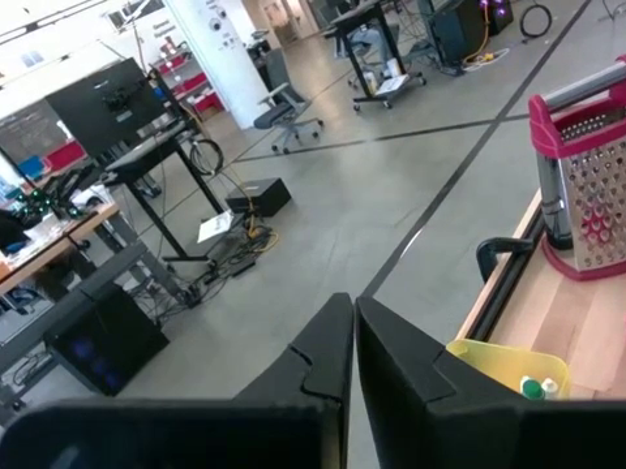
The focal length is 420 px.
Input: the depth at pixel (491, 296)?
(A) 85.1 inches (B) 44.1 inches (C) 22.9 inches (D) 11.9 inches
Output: (C)
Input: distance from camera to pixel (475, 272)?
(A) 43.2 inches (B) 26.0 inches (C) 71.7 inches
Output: (C)
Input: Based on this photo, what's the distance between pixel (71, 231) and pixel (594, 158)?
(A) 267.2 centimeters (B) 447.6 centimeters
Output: (A)
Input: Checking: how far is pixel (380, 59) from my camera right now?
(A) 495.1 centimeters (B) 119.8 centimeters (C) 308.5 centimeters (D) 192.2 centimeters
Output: (A)
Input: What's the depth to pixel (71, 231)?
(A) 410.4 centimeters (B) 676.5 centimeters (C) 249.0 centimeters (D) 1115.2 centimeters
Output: (C)
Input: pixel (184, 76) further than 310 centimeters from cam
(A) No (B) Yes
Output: (B)
